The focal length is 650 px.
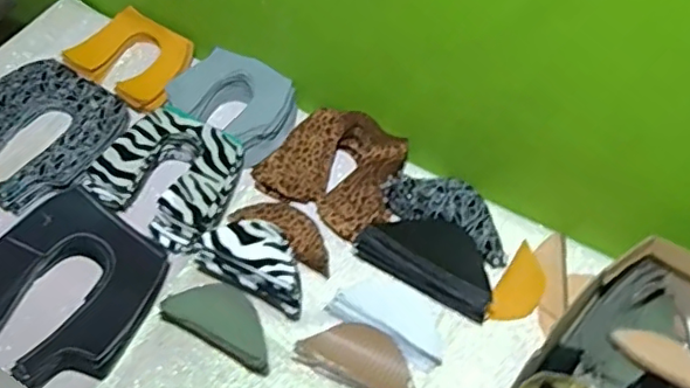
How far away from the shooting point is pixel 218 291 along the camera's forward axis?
658 millimetres

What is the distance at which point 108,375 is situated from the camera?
64.3cm

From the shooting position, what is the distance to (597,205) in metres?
0.705

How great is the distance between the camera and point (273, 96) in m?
0.813

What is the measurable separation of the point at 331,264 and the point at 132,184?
0.789ft

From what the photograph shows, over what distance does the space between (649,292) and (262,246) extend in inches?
15.06

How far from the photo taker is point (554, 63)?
60.5 cm

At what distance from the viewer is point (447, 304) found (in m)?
0.705

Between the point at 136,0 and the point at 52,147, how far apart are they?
0.796 feet

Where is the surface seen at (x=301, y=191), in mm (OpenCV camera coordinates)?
(-53, -5, 763)

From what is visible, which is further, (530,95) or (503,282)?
(503,282)

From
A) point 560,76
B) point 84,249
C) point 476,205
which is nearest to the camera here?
point 560,76

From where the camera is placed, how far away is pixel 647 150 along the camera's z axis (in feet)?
2.027

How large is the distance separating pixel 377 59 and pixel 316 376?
0.342m

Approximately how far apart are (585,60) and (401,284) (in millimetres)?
297

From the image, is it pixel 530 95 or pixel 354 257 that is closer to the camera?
pixel 530 95

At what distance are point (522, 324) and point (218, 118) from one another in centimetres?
42.8

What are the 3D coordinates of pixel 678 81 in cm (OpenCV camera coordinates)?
(27.0, -9.4, 55.6)

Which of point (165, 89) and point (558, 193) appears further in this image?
point (165, 89)

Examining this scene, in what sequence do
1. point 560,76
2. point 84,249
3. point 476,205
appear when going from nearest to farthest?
1. point 560,76
2. point 84,249
3. point 476,205

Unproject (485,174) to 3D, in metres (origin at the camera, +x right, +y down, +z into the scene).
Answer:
(0.159, -0.024, 0.771)

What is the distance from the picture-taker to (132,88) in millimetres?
812

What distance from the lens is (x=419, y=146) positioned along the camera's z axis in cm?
79.1
